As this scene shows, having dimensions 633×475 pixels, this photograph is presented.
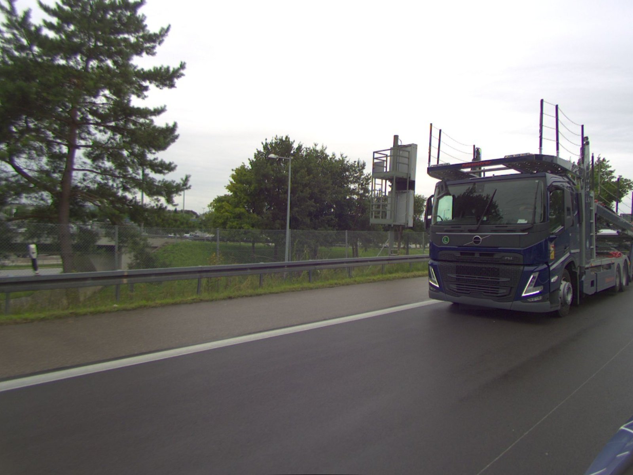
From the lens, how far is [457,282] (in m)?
8.10

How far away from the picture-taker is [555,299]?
7166 mm

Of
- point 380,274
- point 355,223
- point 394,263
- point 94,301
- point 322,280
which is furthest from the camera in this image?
point 355,223

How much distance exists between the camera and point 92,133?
44.1 ft

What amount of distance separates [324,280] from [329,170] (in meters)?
33.8

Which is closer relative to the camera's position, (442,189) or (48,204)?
(442,189)

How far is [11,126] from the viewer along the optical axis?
38.6ft

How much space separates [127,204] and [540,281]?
12.4 meters

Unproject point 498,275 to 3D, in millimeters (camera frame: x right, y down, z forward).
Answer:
(3494, 707, 7525)

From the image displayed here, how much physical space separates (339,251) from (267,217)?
21.0 metres

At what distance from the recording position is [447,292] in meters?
8.26

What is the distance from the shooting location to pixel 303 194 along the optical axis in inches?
1475

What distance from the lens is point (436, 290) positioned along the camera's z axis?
8.62 metres

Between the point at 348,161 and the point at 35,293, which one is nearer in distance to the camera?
the point at 35,293

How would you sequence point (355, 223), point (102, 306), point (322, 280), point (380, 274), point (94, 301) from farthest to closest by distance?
point (355, 223), point (380, 274), point (322, 280), point (94, 301), point (102, 306)

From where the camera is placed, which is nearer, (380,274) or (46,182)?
(46,182)

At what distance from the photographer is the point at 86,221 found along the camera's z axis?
1514 centimetres

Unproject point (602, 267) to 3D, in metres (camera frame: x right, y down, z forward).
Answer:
(6.86, 0.70, 9.41)

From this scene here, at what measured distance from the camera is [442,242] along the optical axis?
8411mm

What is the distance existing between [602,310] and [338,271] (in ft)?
26.4

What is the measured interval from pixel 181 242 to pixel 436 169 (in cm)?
3185

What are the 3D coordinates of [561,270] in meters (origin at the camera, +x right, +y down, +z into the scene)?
(5.39, 0.69, 8.61)

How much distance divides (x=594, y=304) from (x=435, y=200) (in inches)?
161
